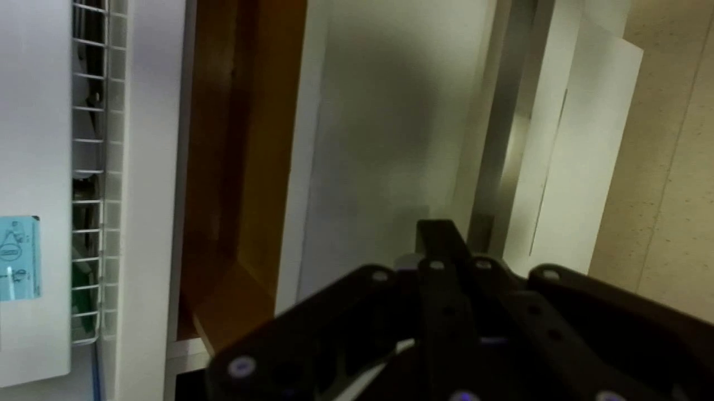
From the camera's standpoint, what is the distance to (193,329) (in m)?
0.420

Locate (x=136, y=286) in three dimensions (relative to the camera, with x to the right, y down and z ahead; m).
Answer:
(-0.184, 0.070, 0.336)

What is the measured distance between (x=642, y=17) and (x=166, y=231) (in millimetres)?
977

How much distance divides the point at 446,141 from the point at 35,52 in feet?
1.436

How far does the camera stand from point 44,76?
0.412 meters

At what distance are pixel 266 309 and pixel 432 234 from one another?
360 mm

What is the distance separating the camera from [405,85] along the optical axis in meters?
0.167

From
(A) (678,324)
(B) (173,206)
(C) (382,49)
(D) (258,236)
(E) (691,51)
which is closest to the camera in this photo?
(A) (678,324)

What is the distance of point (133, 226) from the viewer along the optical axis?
0.325 metres

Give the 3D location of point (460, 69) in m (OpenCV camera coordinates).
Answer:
(0.043, -0.058, 0.178)

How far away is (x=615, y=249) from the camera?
88.3cm

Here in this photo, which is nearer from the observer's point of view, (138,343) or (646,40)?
(138,343)

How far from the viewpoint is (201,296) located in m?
0.470

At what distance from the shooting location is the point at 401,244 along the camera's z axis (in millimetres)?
184

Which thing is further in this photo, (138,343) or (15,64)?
(15,64)

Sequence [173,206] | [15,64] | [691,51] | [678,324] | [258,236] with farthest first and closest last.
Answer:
1. [691,51]
2. [258,236]
3. [15,64]
4. [173,206]
5. [678,324]

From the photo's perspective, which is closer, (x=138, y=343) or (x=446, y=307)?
(x=446, y=307)

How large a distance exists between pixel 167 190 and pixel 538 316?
31.4 cm

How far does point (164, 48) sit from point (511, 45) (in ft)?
0.846

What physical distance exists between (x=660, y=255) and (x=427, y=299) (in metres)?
0.926

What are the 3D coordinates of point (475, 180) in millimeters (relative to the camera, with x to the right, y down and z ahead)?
(52, -10, 184)

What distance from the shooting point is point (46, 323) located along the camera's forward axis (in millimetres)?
464

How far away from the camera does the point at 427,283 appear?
0.116 metres
